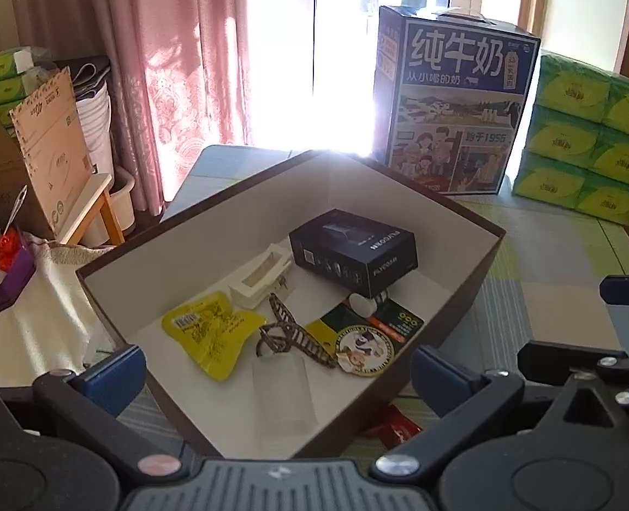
**Straight-line distance, point x=376, y=411 to point x=593, y=146? Answer in mm. Leave out the unit.**
556

**How much is the distance from point x=518, y=242 to point x=147, y=344? Answer in mm. Leave out the unit.**
519

**In terms of distance to the camera, which is greater: point x=254, y=363 or point x=593, y=146?**
point x=593, y=146

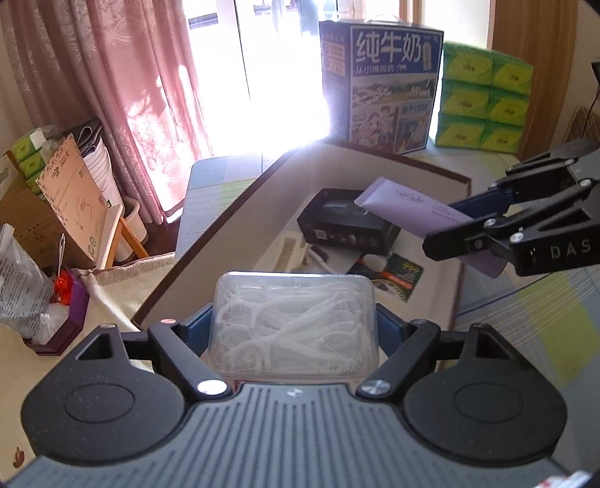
**Straight-line distance, point x=205, y=136 to point x=267, y=219? Answer in mm. Leave out the unit.**
1182

**How much is the distance from point x=453, y=54 to point x=357, y=258? Answer in mm. Leave out the unit.**
471

**In terms of distance to the camera, which is greater: point x=357, y=258 or point x=205, y=136?**
point x=205, y=136

